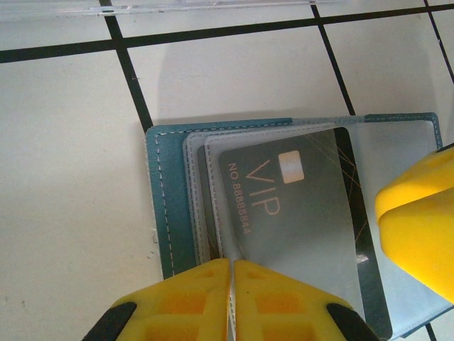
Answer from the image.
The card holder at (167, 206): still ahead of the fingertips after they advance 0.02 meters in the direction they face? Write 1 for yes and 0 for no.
0

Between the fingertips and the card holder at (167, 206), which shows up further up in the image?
the card holder at (167, 206)

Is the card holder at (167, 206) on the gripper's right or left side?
left

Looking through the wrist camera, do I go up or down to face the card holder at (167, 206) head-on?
up

